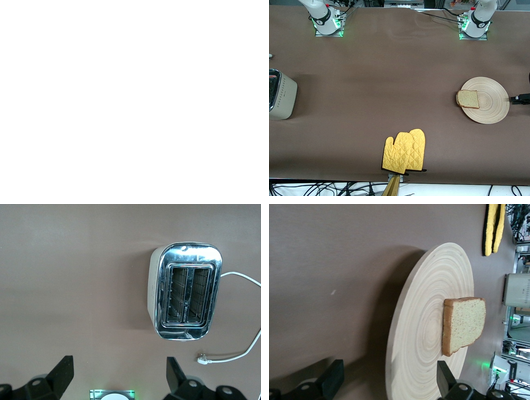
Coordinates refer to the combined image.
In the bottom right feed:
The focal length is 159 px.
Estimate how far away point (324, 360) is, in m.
0.145
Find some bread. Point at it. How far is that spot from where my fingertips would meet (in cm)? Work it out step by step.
Where the fingertips would meet: at (390, 363), depth ≈ 16.4 cm
Bread: at (464, 324), depth ≈ 33.2 cm
Ahead = object depth - fingertip depth = 33.2 - 16.4 = 16.8 cm
Right of the fingertips ≈ 14.6 cm
Down from the fingertips ≈ -1.9 cm
Straight-line distance = √(ahead² + right² + down²) = √(16.8² + 14.6² + (-1.9)²) = 22.3 cm
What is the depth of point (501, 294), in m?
1.126
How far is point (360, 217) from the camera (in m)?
0.156
